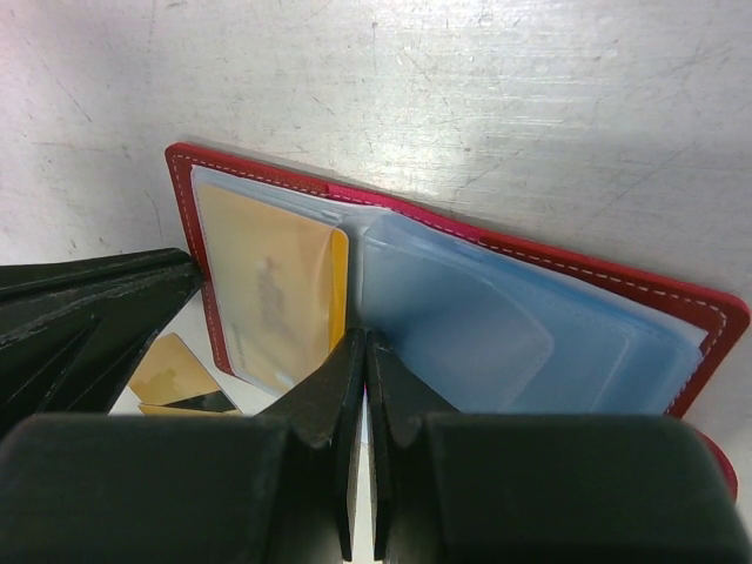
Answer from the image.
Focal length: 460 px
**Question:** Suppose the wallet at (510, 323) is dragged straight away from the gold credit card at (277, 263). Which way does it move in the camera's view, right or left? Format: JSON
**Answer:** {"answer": "right"}

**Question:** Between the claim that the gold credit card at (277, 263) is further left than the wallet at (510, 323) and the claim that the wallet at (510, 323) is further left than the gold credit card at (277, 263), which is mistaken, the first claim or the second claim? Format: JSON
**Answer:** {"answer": "the second claim"}

